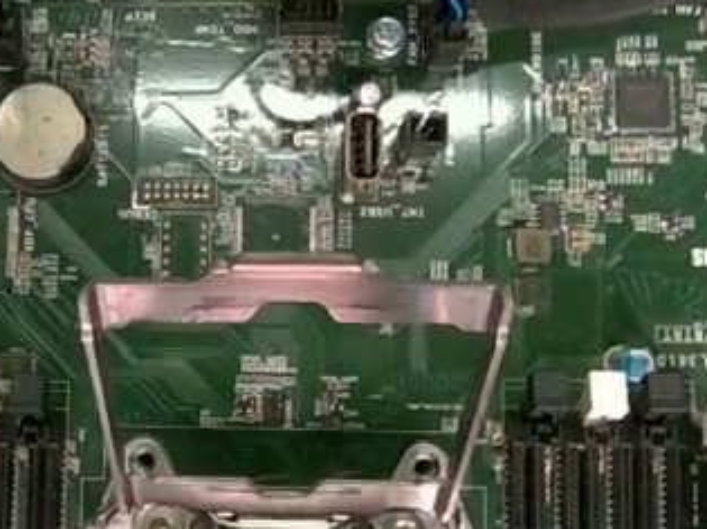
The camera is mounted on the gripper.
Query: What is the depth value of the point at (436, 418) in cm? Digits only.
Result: 17.9
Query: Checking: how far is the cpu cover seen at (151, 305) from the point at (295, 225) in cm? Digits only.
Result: 3.3
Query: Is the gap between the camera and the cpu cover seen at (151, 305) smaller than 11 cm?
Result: no
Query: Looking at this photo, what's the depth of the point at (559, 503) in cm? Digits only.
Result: 17.5
